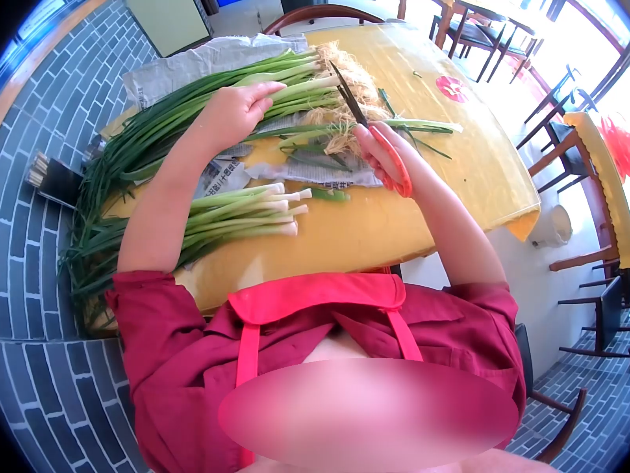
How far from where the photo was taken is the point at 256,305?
26.1 centimetres

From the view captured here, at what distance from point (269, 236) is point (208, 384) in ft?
0.855

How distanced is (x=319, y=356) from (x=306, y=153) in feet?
1.113

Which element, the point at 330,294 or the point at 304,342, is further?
the point at 330,294

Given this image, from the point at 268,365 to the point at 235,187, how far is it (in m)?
0.322

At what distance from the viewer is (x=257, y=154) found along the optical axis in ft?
1.420

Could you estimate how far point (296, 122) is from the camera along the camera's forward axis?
44.3 centimetres

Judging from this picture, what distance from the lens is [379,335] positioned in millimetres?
214

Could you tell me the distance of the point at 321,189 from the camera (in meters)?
0.398

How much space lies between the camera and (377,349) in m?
0.206

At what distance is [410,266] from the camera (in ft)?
3.115

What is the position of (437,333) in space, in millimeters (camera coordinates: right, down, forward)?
(134, 107, 226)

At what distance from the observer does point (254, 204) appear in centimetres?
36.3

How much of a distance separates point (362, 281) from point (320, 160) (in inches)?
8.93

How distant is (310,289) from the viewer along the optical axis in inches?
10.48

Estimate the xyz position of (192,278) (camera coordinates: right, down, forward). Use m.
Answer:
(-0.224, 0.076, 0.398)

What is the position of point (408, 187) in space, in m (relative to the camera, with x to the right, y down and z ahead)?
(0.109, -0.057, 0.265)

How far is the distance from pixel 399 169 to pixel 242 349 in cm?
25.2

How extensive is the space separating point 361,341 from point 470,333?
0.131 metres
